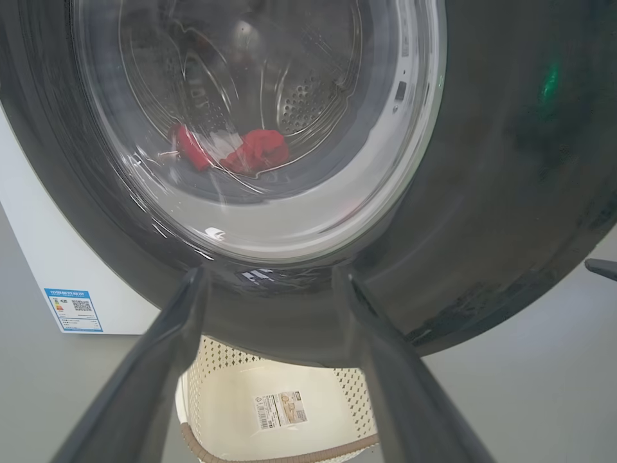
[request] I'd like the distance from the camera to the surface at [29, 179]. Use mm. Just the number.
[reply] 319
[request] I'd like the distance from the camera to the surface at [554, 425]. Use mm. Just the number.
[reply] 617
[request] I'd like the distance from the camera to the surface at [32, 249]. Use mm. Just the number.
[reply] 365
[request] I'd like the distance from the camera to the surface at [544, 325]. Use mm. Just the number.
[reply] 858
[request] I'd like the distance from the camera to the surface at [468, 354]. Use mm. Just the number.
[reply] 705
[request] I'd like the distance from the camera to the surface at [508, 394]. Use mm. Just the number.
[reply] 648
